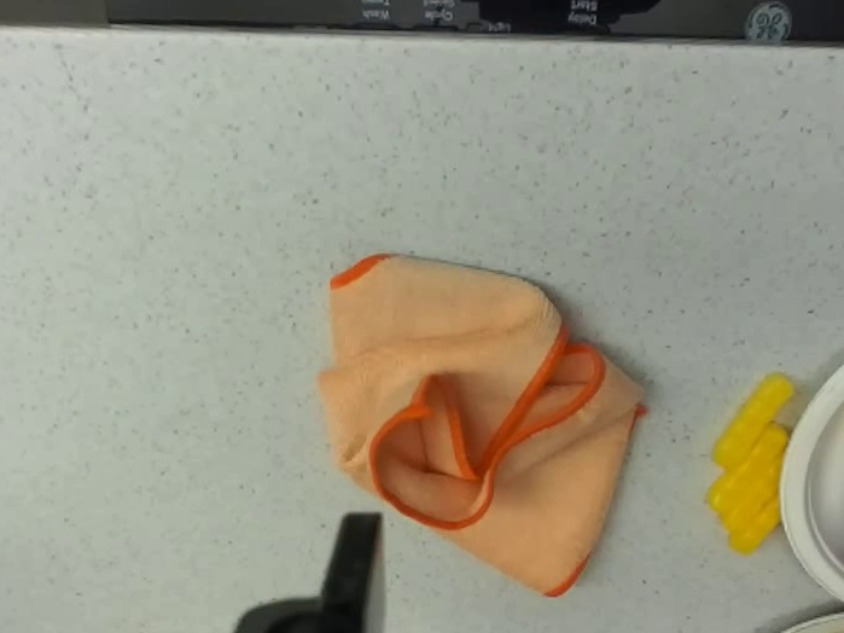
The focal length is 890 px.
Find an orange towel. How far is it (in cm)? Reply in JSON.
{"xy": [500, 398], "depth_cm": 41.4}
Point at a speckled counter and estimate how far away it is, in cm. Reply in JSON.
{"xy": [29, 301], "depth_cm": 44.2}
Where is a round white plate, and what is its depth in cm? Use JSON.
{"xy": [834, 481], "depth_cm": 44.4}
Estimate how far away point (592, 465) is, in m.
0.444
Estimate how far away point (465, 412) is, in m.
0.416
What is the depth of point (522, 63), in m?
0.372
